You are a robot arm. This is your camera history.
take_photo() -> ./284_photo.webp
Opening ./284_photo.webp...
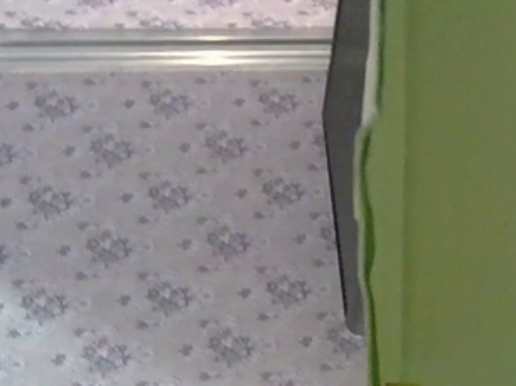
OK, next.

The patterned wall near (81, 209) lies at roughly 785 mm from the camera.
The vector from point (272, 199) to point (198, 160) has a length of 99 mm.
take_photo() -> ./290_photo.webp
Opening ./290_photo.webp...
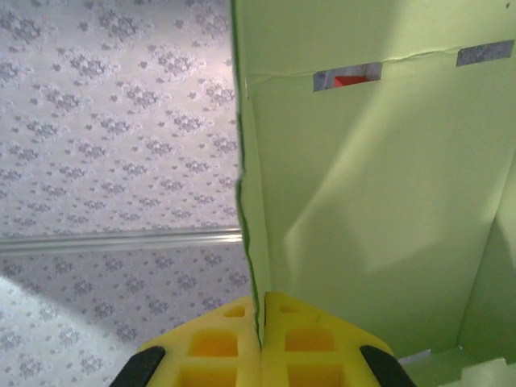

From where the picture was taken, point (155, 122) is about 567 mm away.
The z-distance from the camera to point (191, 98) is 530 mm.
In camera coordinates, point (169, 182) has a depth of 699 mm.
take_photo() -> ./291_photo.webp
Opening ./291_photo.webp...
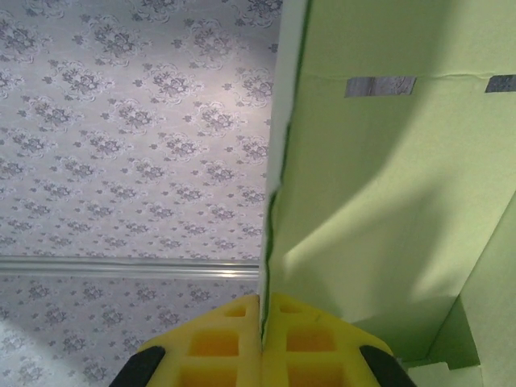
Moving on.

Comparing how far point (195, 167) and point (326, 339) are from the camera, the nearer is point (326, 339).
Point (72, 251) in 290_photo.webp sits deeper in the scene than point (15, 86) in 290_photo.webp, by 355 mm.
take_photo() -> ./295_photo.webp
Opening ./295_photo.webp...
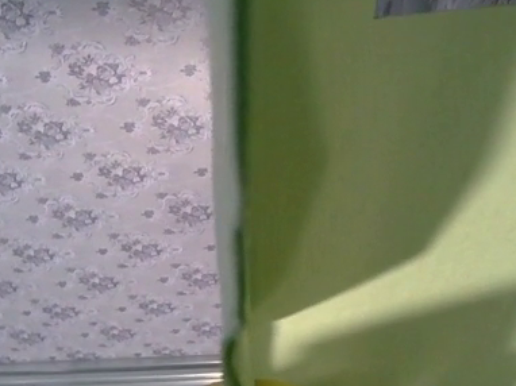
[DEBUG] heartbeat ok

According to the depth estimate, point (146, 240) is 616 mm from the camera.
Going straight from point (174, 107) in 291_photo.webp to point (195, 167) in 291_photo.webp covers 124 mm.
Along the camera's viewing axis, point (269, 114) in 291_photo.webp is 493 mm out.
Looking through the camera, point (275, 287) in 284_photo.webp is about 755 mm away.
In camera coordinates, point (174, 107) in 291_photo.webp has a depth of 487 mm.
